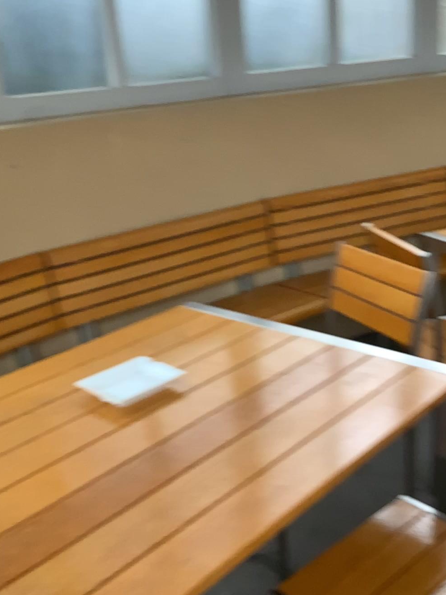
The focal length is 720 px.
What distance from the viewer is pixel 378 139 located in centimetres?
362

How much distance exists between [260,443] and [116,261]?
163 cm

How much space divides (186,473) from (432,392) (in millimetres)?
659

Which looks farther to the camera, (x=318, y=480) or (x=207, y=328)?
(x=207, y=328)

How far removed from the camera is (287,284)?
328 cm

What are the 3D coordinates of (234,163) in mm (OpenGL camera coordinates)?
(50, 604, -3248)

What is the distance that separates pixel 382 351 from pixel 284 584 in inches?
24.1

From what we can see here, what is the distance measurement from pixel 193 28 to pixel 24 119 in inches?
36.4

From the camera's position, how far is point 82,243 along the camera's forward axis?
2.82 metres

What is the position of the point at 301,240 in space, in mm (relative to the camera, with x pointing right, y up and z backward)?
(375, 271, -3457)

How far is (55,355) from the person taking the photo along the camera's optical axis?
1.90m

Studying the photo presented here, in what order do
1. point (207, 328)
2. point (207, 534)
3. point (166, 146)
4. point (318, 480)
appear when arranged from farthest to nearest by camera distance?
point (166, 146) → point (207, 328) → point (318, 480) → point (207, 534)

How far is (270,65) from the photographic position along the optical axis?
11.1 feet

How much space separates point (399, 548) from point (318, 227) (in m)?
2.15

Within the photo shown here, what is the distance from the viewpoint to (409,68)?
12.0 ft

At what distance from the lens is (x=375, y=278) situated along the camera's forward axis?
2162 millimetres

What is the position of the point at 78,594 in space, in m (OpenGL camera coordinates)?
(-0.21, -0.43, -1.04)

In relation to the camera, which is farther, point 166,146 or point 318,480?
point 166,146

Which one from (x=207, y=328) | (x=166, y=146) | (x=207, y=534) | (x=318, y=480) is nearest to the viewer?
(x=207, y=534)

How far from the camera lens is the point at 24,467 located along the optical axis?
4.49 ft

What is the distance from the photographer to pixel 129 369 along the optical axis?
173cm

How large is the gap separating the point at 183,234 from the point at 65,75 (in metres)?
0.79
